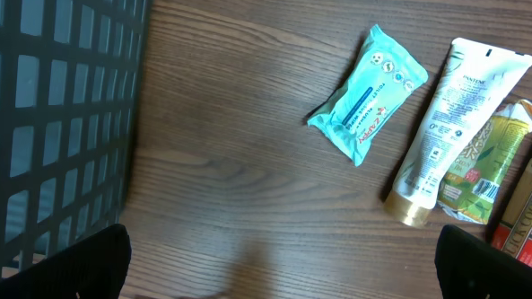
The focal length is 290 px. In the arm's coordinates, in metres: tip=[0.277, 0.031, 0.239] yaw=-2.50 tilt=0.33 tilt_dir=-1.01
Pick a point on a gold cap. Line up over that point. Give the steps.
Gold cap: pixel (409, 210)
Where the gripper would land: (271, 139)
Offset right in the picture ≈ 0.148 m
Offset up in the picture ≈ -0.069 m
Picture right, in the arm's axes = (cos(yaw), sin(yaw)) = (cos(-2.50), sin(-2.50)) = (-0.801, -0.598)
Picture up, in the arm's axes = (-sin(yaw), cos(yaw)) = (0.598, -0.801)
Move = offset right × picture right + offset up × picture up = 0.148 × (-0.801, -0.598) + (-0.069) × (0.598, -0.801) = (-0.160, -0.033) m
New position = tip + move = (0.277, 0.031) + (-0.160, -0.033) = (0.117, -0.002) m
Length of the move = √((-0.160)² + (-0.033)²) = 0.163 m
Lined up to begin with (within 0.02 m)? 0.163 ≥ 0.02, so no
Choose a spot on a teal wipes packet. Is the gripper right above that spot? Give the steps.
Teal wipes packet: pixel (368, 94)
Where the gripper would land: (271, 139)
Offset right in the picture ≈ 0.099 m
Offset up in the picture ≈ 0.053 m
Picture right, in the arm's axes = (cos(yaw), sin(yaw)) = (cos(-2.50), sin(-2.50)) = (-0.801, -0.598)
Picture up, in the arm's axes = (-sin(yaw), cos(yaw)) = (0.598, -0.801)
Move = offset right × picture right + offset up × picture up = 0.099 × (-0.801, -0.598) + 0.053 × (0.598, -0.801) = (-0.048, -0.102) m
New position = tip + move = (0.277, 0.031) + (-0.048, -0.102) = (0.229, -0.071) m
Length of the move = √((-0.048)² + (-0.102)²) = 0.113 m
Lined up (within 0.02 m)? 0.113 ≥ 0.02, so no
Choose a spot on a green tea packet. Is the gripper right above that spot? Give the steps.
Green tea packet: pixel (483, 164)
Where the gripper would land: (271, 139)
Offset right in the picture ≈ 0.223 m
Offset up in the picture ≈ -0.018 m
Picture right, in the arm's axes = (cos(yaw), sin(yaw)) = (cos(-2.50), sin(-2.50)) = (-0.801, -0.598)
Picture up, in the arm's axes = (-sin(yaw), cos(yaw)) = (0.598, -0.801)
Move = offset right × picture right + offset up × picture up = 0.223 × (-0.801, -0.598) + (-0.018) × (0.598, -0.801) = (-0.189, -0.119) m
New position = tip + move = (0.277, 0.031) + (-0.189, -0.119) = (0.088, -0.088) m
Length of the move = √((-0.189)² + (-0.119)²) = 0.223 m
Lined up (within 0.02 m)? 0.223 ≥ 0.02, so no
